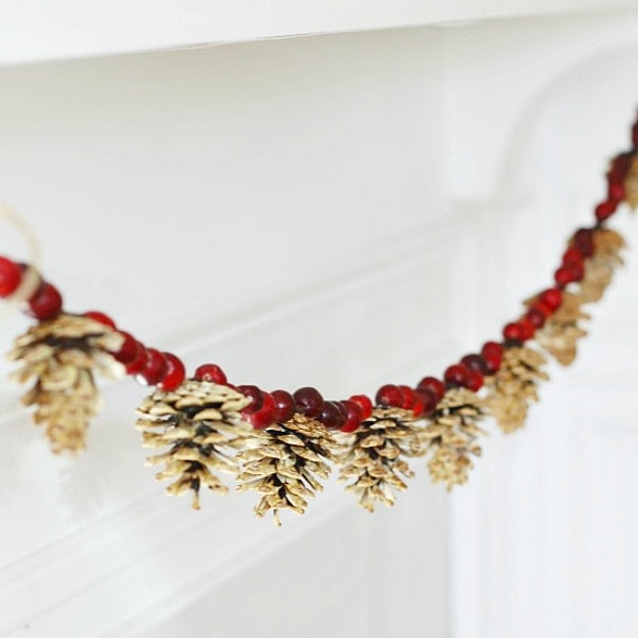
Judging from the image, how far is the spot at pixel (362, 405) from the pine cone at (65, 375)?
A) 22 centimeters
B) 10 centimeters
A
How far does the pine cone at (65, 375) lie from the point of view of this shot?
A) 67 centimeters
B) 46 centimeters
A
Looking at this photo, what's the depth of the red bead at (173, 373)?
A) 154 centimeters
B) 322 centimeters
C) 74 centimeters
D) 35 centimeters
C
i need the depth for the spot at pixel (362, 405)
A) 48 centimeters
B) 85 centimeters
B
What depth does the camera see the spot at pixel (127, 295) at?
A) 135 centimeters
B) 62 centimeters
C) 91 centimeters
C
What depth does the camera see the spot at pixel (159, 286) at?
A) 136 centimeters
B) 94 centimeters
B
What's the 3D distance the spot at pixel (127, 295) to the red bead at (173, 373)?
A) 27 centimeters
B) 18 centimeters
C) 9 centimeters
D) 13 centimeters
B
